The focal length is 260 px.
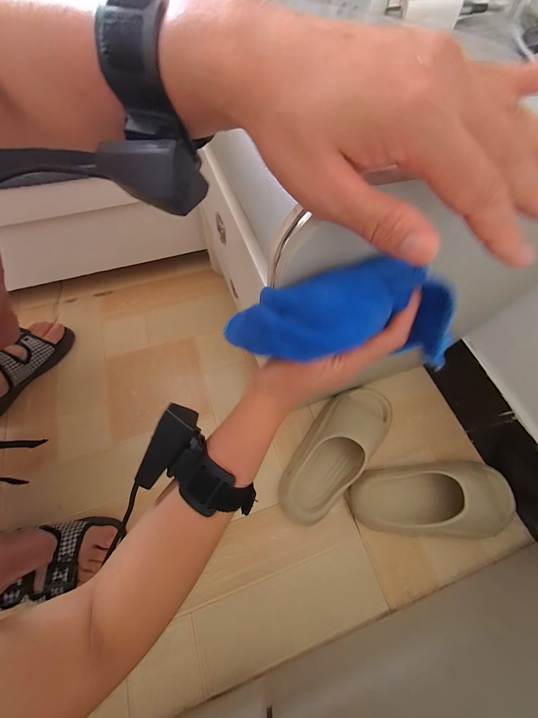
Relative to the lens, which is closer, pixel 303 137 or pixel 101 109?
pixel 303 137

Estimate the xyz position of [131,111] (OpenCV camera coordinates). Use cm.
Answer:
(-8.0, -14.3, 15.1)

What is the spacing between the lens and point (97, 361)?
58.1 centimetres

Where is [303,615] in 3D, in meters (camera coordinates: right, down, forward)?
(0.051, 0.385, 0.391)

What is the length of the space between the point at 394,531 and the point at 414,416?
223 mm

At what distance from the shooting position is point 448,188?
110mm

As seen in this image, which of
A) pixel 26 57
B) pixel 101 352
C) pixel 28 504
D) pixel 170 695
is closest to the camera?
pixel 26 57

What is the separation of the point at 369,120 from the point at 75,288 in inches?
30.29

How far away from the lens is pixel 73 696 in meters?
0.15

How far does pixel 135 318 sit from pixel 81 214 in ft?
0.75

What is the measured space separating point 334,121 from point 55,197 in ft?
1.79

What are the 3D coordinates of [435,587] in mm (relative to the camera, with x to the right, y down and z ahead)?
(275, 377, 431)

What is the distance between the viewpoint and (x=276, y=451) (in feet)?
1.73

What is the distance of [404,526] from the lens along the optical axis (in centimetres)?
42.6

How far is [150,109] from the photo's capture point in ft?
0.48

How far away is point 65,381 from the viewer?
1.842 ft

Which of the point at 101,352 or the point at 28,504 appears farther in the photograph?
the point at 101,352

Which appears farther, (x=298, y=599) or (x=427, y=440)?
(x=427, y=440)

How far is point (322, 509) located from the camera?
43.5cm

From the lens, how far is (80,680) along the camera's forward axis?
0.15 m

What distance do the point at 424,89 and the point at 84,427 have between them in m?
0.65

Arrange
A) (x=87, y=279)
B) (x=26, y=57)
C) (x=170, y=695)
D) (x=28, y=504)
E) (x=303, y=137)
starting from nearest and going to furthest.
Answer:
(x=303, y=137) → (x=26, y=57) → (x=170, y=695) → (x=28, y=504) → (x=87, y=279)

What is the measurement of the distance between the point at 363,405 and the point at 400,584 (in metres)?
0.29
